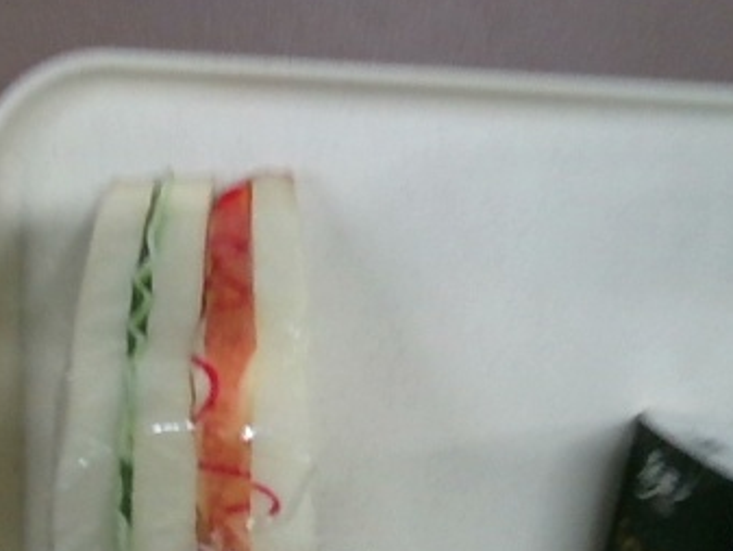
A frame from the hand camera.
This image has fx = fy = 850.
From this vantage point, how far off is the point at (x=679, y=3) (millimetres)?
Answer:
235
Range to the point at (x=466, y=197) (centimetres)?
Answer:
23.0
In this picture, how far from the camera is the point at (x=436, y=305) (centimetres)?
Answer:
23.3
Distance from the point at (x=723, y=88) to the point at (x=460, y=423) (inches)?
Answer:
4.6
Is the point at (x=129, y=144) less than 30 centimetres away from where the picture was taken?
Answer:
yes
